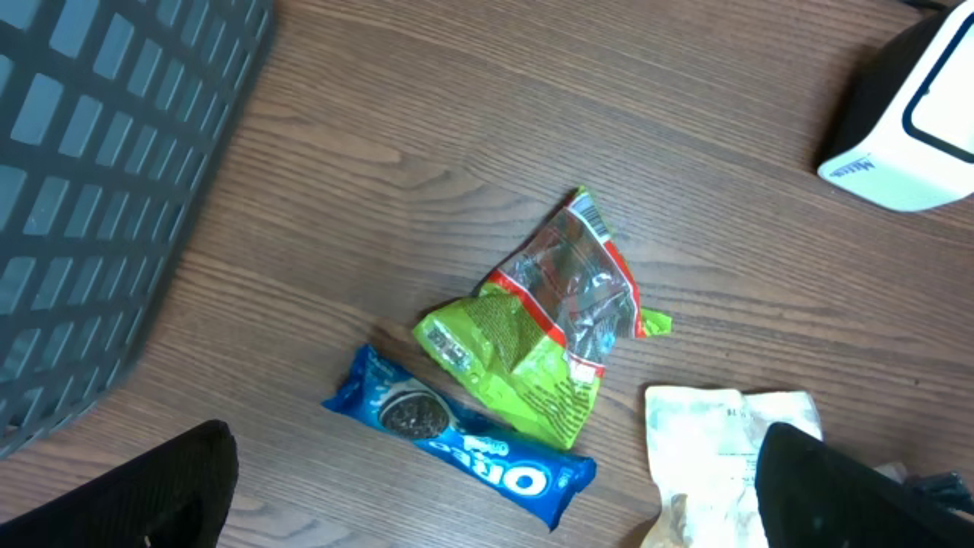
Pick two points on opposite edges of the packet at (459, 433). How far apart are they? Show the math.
Physical size ~ 17.8 cm
Edges: (350, 374), (572, 495)
Size in the image = sqrt((572 - 350)**2 + (495 - 374)**2) = 253 px
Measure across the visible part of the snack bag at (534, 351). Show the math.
Physical size ~ 13.8 cm
Edges: (479, 398), (629, 273)
Size in the image = sqrt((629 - 479)**2 + (398 - 273)**2) = 195 px
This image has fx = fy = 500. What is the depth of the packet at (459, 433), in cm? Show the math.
Depth = focal length * physical size / size in the image = 500 * 17.8 / 253 = 35.2 cm
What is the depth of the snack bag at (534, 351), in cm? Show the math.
Depth = focal length * physical size / size in the image = 500 * 13.8 / 195 = 35.4 cm
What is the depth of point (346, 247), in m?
0.372
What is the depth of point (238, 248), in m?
0.367
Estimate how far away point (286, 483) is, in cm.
36.9
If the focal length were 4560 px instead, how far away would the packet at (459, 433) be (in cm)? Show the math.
Depth = focal length * physical size / size in the image = 4560 * 17.8 / 253 = 320.8 cm
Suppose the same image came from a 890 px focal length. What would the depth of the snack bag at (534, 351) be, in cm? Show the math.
Depth = focal length * physical size / size in the image = 890 * 13.8 / 195 = 63.0 cm
